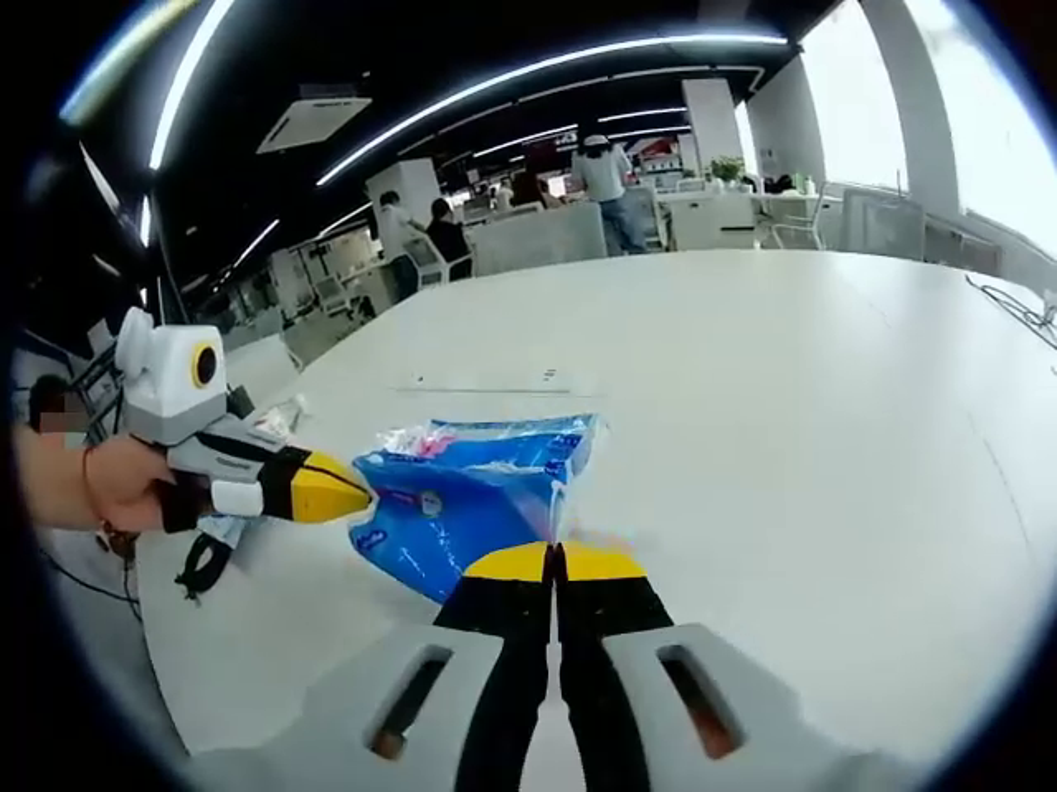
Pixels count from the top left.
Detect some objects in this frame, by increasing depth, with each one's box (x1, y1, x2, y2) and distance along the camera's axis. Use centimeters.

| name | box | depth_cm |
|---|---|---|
| white office chair | [771, 183, 846, 251] | 186.1 |
| white office chair | [626, 185, 667, 251] | 235.1 |
| green potted plant | [710, 157, 745, 186] | 244.9 |
| white desk | [657, 191, 756, 251] | 247.2 |
| white office chair | [405, 236, 472, 290] | 287.2 |
| white office chair | [314, 276, 353, 317] | 417.2 |

